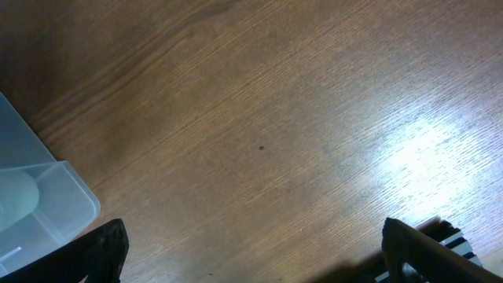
fingertips to the container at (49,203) along approach axis (cm):
16.4
the container L/R of the jaws:
left
